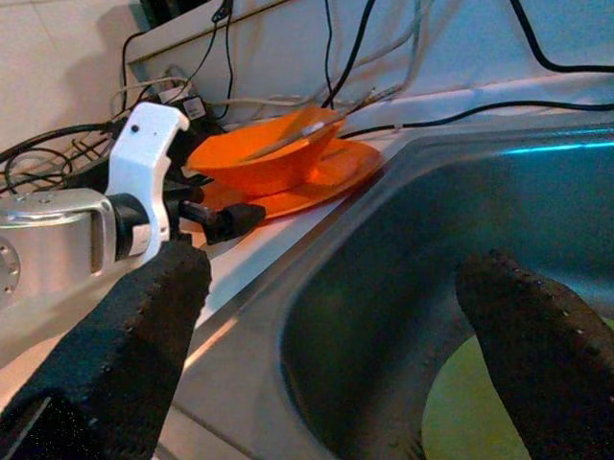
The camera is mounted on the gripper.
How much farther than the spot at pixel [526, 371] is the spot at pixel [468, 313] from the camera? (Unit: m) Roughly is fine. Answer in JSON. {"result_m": 0.02}
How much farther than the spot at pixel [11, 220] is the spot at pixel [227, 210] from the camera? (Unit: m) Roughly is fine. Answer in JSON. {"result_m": 0.11}
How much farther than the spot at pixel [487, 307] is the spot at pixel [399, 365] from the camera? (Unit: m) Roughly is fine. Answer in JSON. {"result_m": 0.27}
